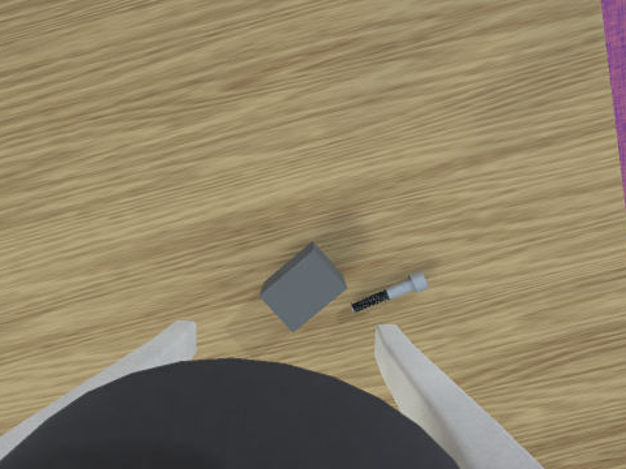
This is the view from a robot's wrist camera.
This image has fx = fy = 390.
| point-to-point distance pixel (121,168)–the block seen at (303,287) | 13.1 cm |
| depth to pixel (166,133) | 23.0 cm |
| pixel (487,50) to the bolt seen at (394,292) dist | 15.2 cm |
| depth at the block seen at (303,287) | 21.8 cm |
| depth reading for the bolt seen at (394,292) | 23.9 cm |
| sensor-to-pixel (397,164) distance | 23.5 cm |
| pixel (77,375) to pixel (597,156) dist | 35.7 cm |
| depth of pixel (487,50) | 22.5 cm |
